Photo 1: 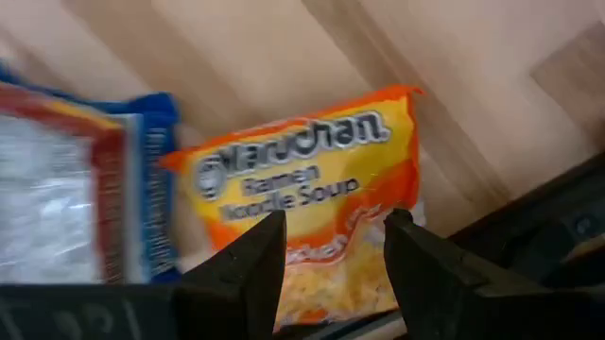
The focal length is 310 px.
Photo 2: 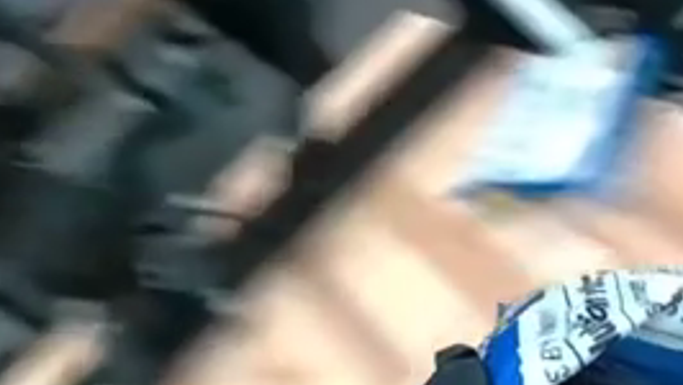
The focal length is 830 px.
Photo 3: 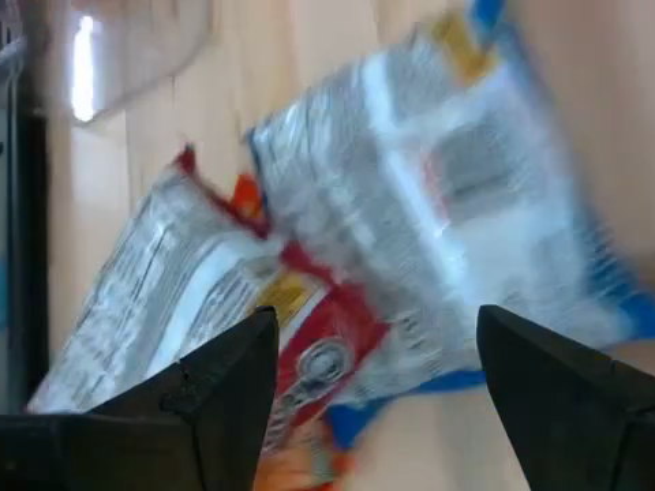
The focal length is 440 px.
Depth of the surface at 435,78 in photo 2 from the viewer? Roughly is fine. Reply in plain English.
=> The camera sees the surface at 435,78 in photo 2 at a depth of 712mm.
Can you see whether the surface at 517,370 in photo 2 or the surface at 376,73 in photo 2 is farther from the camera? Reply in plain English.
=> From the camera's viewpoint, the farther of the surface at 517,370 in photo 2 and the surface at 376,73 in photo 2 is the surface at 376,73 in photo 2.
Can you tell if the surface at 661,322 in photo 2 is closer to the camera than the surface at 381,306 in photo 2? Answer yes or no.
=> yes
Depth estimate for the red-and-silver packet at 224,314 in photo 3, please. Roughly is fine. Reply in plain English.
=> The red-and-silver packet at 224,314 in photo 3 appears at a camera distance of 139mm.
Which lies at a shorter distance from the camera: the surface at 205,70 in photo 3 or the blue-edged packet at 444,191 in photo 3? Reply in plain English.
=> The surface at 205,70 in photo 3 and the blue-edged packet at 444,191 in photo 3 differ in depth, and the closer of them is the blue-edged packet at 444,191 in photo 3.
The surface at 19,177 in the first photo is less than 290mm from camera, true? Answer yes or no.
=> yes
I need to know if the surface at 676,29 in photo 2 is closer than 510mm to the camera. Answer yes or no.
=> no
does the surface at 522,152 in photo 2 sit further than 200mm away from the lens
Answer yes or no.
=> yes
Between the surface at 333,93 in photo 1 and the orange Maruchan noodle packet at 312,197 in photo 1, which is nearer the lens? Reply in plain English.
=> Measured from the camera, the closer of the orange Maruchan noodle packet at 312,197 in photo 1 and the surface at 333,93 in photo 1 is the orange Maruchan noodle packet at 312,197 in photo 1.
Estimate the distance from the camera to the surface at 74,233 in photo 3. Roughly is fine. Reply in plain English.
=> The camera sees the surface at 74,233 in photo 3 at a depth of 323mm.
